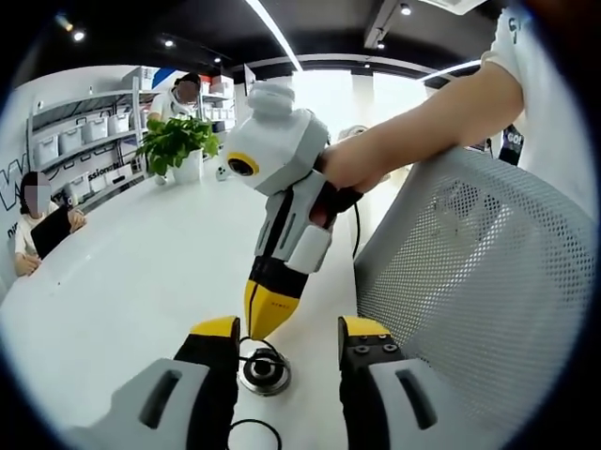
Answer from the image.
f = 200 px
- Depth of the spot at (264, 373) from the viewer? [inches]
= 4.7
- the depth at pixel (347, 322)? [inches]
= 4.0
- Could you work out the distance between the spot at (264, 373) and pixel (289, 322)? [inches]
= 2.7
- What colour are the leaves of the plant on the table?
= Green
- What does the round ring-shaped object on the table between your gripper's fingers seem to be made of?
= Shiny metal, with a black centre
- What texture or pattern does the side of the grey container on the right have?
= A mesh of small holes
